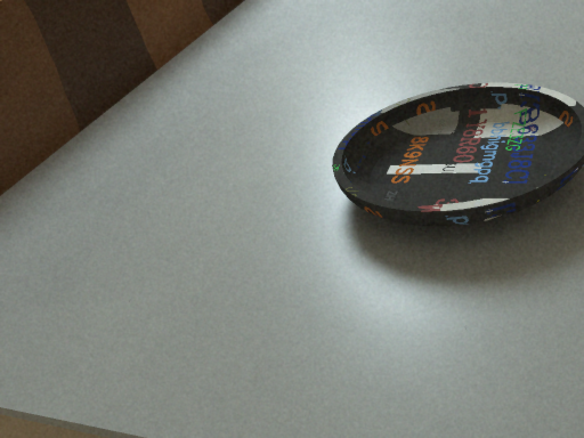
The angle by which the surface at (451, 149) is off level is 0°.
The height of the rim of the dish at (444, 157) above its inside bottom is 15 millimetres.
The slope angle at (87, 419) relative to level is 1°.
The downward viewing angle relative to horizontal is 32°.
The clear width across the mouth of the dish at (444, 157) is 113 millimetres.
